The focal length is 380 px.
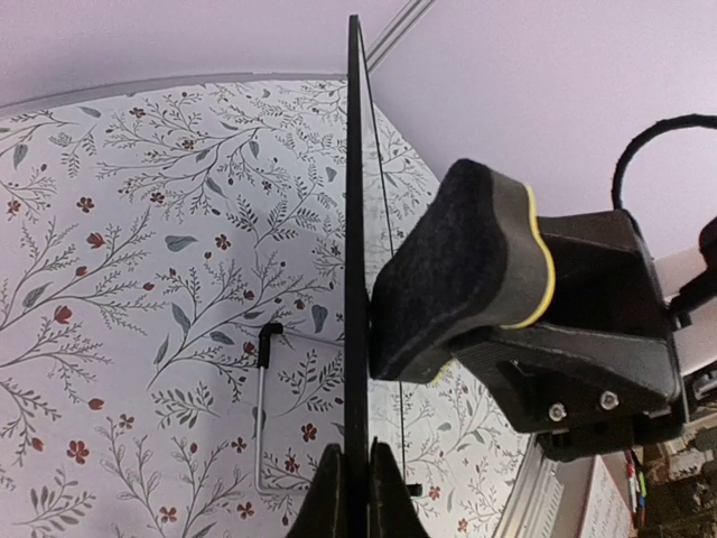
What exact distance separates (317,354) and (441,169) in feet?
1.78

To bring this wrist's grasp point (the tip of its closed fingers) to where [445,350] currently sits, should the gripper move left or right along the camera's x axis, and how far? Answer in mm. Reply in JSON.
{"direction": "right", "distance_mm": 23}

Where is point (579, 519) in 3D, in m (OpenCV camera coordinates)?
(0.398, 0.452, 0.491)

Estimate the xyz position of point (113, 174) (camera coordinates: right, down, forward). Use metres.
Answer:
(-0.238, -0.088, 0.318)

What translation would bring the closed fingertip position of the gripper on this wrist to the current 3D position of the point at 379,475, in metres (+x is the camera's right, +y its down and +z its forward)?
(0.005, -0.006, -0.020)

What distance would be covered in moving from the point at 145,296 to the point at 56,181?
0.15 m

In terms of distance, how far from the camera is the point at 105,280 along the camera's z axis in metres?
0.27

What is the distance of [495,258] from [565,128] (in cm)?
68.0

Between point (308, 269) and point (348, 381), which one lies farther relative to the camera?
point (308, 269)

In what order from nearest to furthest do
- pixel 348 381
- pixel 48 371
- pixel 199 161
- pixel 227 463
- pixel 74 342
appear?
pixel 348 381 → pixel 48 371 → pixel 74 342 → pixel 227 463 → pixel 199 161

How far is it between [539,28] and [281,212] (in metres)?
0.57

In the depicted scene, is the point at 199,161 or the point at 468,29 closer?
the point at 199,161

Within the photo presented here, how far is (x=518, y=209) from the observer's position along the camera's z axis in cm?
8.2

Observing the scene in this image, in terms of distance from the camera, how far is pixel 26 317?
0.21 m

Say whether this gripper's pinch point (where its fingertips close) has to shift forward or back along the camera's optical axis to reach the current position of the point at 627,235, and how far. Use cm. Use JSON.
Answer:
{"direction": "forward", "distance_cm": 2.8}

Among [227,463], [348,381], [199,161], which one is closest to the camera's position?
[348,381]

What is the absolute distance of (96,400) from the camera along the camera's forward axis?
225mm

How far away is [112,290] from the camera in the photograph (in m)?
0.27

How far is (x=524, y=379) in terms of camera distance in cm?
12.0

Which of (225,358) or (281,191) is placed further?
(281,191)

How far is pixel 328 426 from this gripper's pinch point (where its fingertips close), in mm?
262

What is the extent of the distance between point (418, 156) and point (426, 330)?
2.266 feet

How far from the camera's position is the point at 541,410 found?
121 millimetres

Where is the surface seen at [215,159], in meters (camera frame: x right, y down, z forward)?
(-0.160, -0.120, 0.408)

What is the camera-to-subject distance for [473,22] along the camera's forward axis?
61.3 centimetres

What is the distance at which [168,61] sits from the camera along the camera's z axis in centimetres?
41.6

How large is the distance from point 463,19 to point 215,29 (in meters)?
0.47
